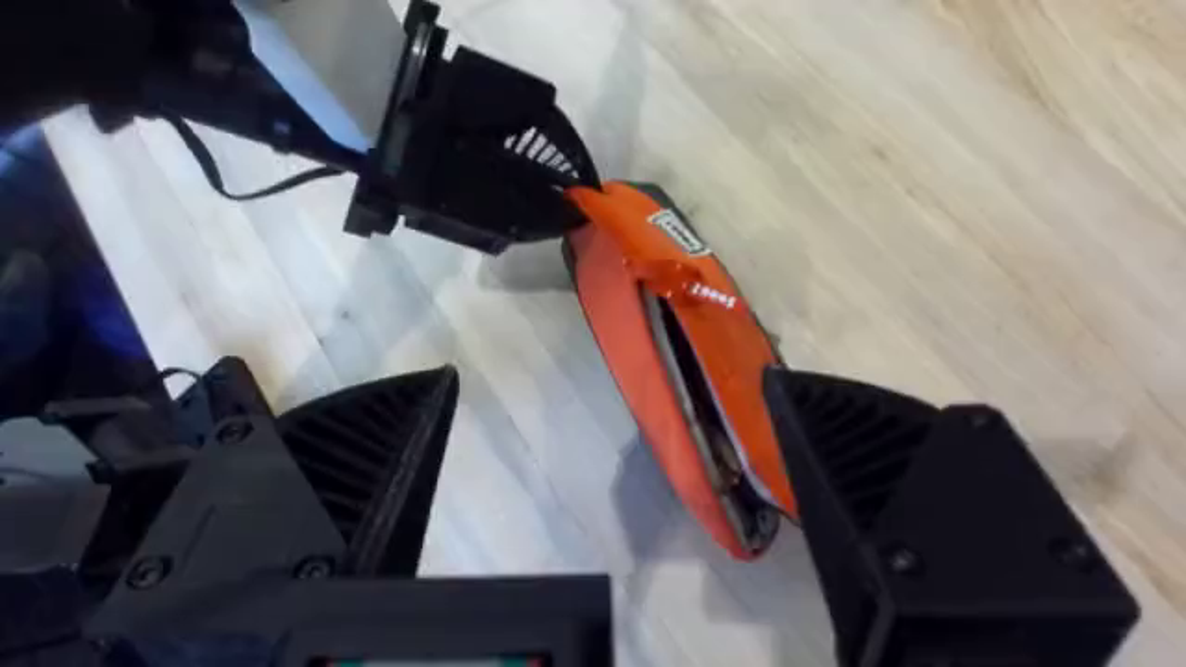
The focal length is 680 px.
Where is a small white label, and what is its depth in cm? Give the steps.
Location: (664, 219)
Endpoints: (657, 213), (705, 254)
Size in pixels = √((705 − 657)² + (254 − 213)²) = 63 px
True size ≈ 3.6 cm
Distance = focal length × true size / size in pixels = 680 × 3.6 / 63 = 38.9 cm
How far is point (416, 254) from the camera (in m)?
0.488
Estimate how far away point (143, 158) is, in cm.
58.0
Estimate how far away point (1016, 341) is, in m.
0.369
